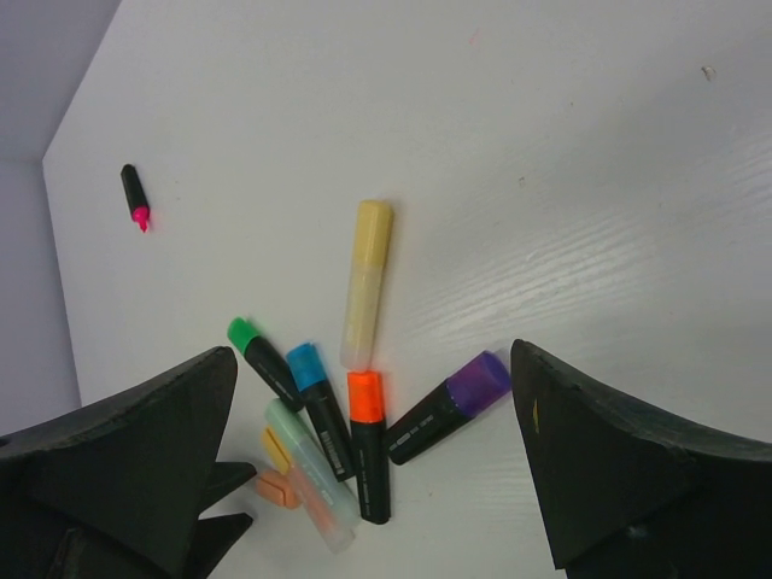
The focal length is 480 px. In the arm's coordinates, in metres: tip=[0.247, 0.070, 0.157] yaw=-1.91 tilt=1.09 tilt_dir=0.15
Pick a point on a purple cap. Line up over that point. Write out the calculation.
Purple cap: at (478, 385)
Going straight down, the gripper lands at: (554, 332)
Gap right in the image ≈ -0.037 m
Gap up in the image ≈ -0.029 m
Image right, in the arm's axes = (cos(yaw), sin(yaw)) = (cos(-1.91), sin(-1.91)) = (-0.333, -0.943)
Image up, in the arm's axes = (-sin(yaw), cos(yaw)) = (0.943, -0.333)
Move = gap right × image right + gap up × image up = -0.037 × (-0.333, -0.943) + (-0.029) × (0.943, -0.333) = (-0.015, 0.045) m
Goal = tip + move = (0.247, 0.070) + (-0.015, 0.045) = (0.232, 0.115) m
Length of the move = √((-0.015)² + 0.045²) = 0.047 m
Lined up before the move (within 0.02 m)? 0.047 ≥ 0.02, so no
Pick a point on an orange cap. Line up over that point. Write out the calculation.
Orange cap: at (366, 391)
Going straight down, the gripper lands at: (554, 332)
Gap right in the image ≈ -0.128 m
Gap up in the image ≈ -0.043 m
Image right, in the arm's axes = (cos(yaw), sin(yaw)) = (cos(-1.91), sin(-1.91)) = (-0.333, -0.943)
Image up, in the arm's axes = (-sin(yaw), cos(yaw)) = (0.943, -0.333)
Move = gap right × image right + gap up × image up = -0.128 × (-0.333, -0.943) + (-0.043) × (0.943, -0.333) = (0.002, 0.135) m
Goal = tip + move = (0.247, 0.070) + (0.002, 0.135) = (0.249, 0.205) m
Length of the move = √(0.002² + 0.135²) = 0.135 m
Lined up before the move (within 0.02 m)? 0.135 ≥ 0.02, so no
